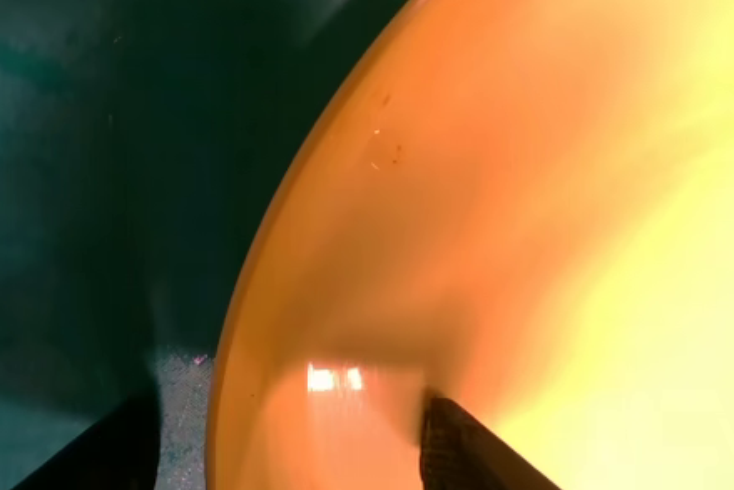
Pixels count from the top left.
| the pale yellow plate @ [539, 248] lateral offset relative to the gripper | 41 millimeters to the right. |
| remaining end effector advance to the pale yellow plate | 6 millimeters. |
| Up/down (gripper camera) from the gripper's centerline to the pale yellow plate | Up. |
